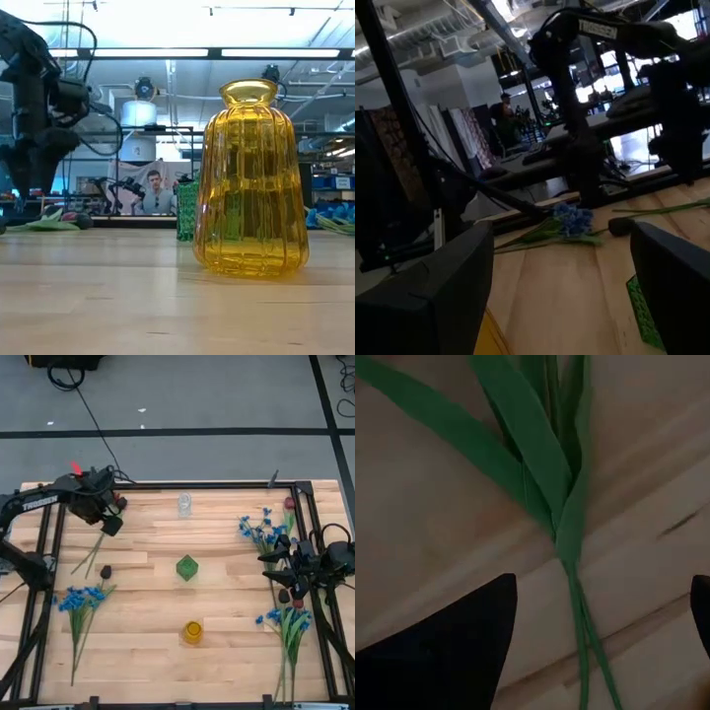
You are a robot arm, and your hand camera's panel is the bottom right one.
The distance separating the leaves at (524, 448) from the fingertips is 75 millimeters.
